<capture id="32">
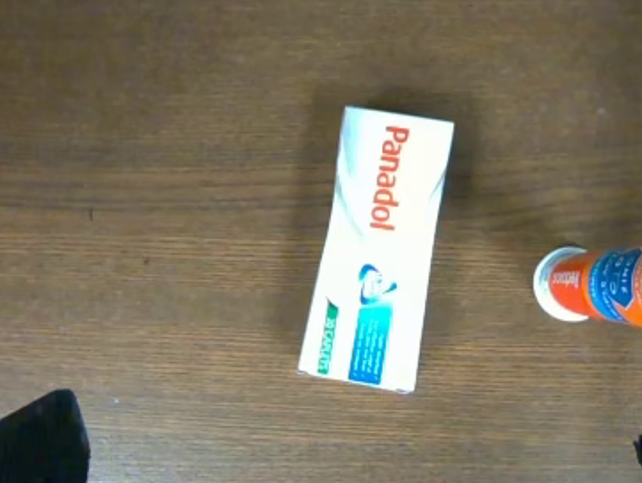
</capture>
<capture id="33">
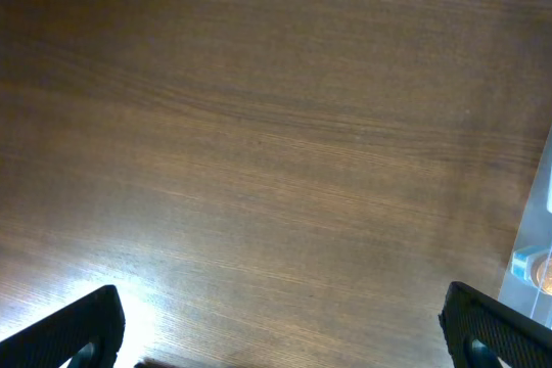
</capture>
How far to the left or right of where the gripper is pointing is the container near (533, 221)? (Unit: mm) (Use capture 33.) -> right: 267
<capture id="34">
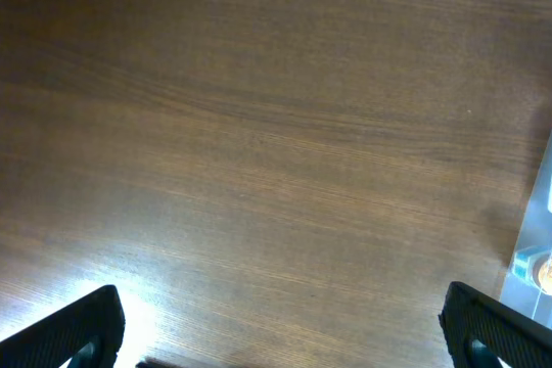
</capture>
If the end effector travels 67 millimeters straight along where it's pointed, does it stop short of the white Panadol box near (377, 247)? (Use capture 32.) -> yes
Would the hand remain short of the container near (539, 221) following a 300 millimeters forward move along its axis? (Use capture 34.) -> no
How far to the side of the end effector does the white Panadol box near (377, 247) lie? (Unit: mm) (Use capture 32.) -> right: 4
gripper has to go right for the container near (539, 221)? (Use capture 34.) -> yes
